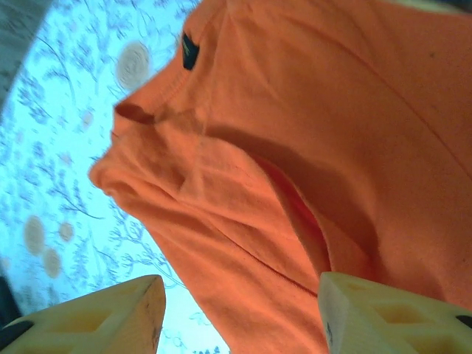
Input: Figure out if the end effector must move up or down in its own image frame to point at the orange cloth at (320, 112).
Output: up
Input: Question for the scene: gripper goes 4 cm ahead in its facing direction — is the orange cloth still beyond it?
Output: yes
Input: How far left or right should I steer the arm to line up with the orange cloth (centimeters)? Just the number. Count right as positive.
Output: +4.3
